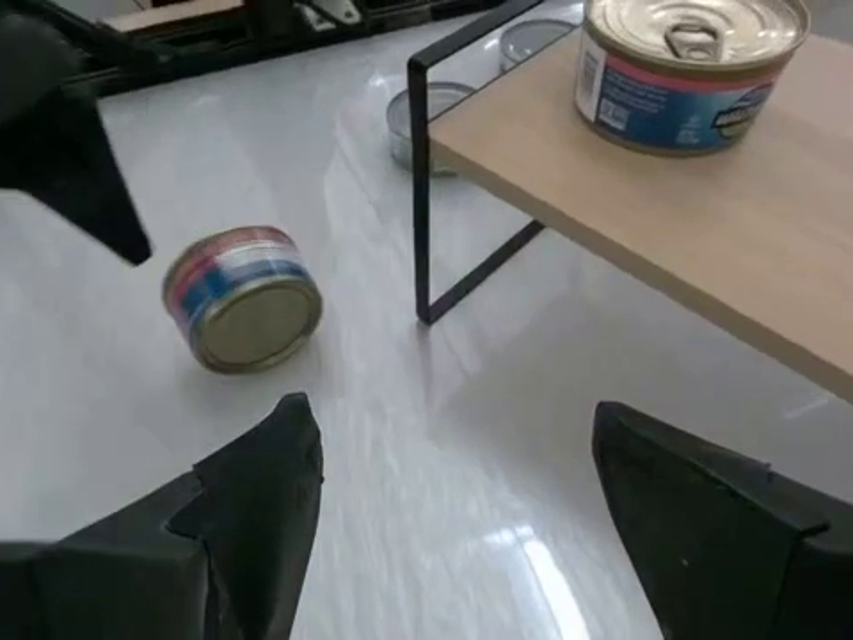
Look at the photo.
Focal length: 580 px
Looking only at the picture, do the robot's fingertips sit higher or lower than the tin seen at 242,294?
The robot's fingertips are lower in the picture.
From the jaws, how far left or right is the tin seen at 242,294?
It comes to 9.9 centimetres to the left.
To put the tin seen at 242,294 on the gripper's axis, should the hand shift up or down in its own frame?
Go down.
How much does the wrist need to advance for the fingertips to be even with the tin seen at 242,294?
19.7 centimetres in the pointing direction.
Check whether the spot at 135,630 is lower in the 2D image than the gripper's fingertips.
Yes.
